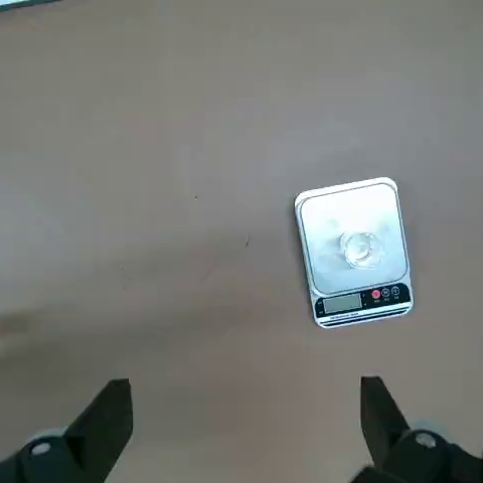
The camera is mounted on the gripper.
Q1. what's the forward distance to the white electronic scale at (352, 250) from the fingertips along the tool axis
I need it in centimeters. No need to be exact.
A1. 40 cm

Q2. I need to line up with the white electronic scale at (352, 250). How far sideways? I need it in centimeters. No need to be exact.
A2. right by 12 cm

